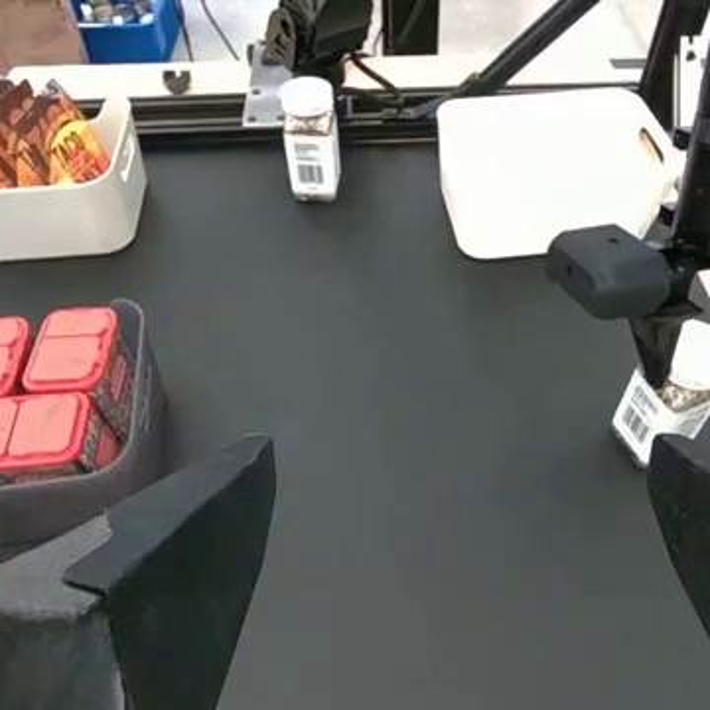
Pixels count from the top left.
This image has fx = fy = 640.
Prompt: Is the red-lidded spice tin at x=42, y=436 further left than the gripper is?
Response: Yes.

Prompt: Tell me how much farther the gripper must advance to line up with the red-lidded spice tin at x=42, y=436. Tell me briefly.
Response: Roughly 23.1 cm.

